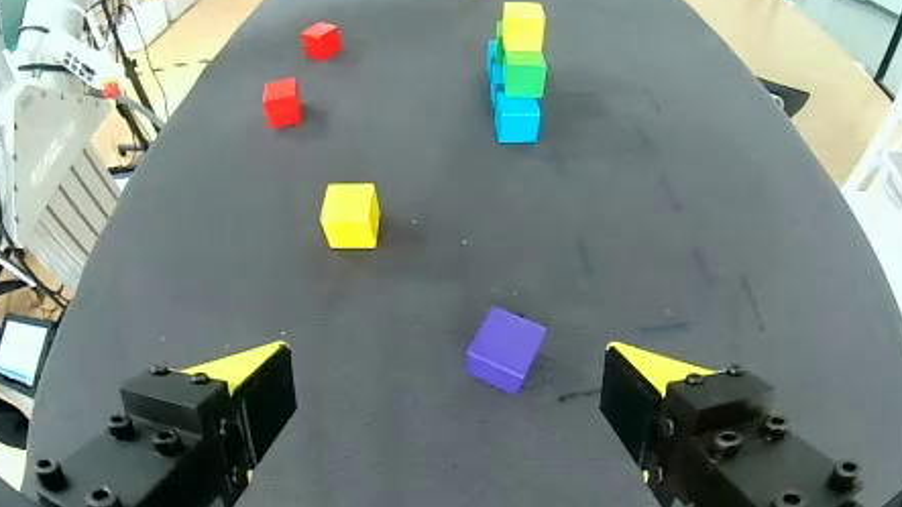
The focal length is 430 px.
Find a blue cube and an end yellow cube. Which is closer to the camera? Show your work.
Blue cube: pixel (516, 113), depth ≈ 31.9 cm
End yellow cube: pixel (353, 212), depth ≈ 24.9 cm
Compare the depths: 24.9 < 31.9
Answer: end yellow cube
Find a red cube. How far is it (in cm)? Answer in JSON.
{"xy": [320, 39], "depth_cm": 41.7}
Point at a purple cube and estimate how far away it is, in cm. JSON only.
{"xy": [501, 355], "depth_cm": 19.0}
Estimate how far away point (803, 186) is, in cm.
30.2
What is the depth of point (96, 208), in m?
0.502
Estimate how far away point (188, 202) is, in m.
0.298
